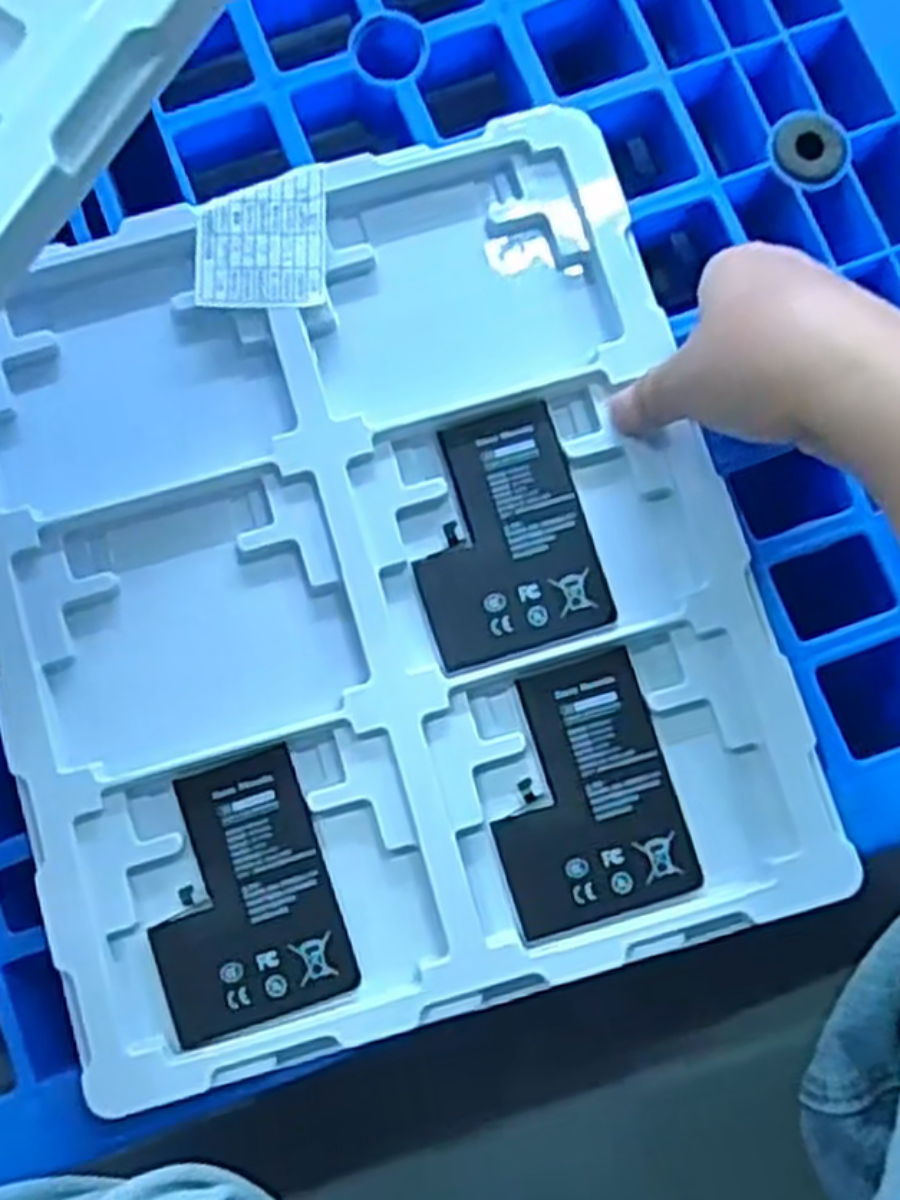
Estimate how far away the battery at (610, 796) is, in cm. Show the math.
Edges: (536, 673), (614, 918)
Physical size ≈ 9.3 cm
Apparent size = sqrt((614 - 536)^2 + (918 - 673)^2) = 257 px
Focal length ≈ 1060 px
Distance from the camera = focal length * physical size / apparent size = 1060 * 9.3 / 257 = 38.4 cm
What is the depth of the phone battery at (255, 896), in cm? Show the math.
Edges: (198, 772), (273, 1020)
Physical size ≈ 9.3 cm
Apparent size = sqrt((273 - 198)^2 + (1020 - 772)^2) = 259 px
Distance from the camera = focal length * physical size / apparent size = 1060 * 9.3 / 259 = 38.1 cm
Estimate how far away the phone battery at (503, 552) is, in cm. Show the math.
Edges: (461, 422), (536, 649)
Physical size ≈ 9.0 cm
Apparent size = sqrt((536 - 461)^2 + (649 - 422)^2) = 239 px
Distance from the camera = focal length * physical size / apparent size = 1060 * 9.0 / 239 = 39.9 cm
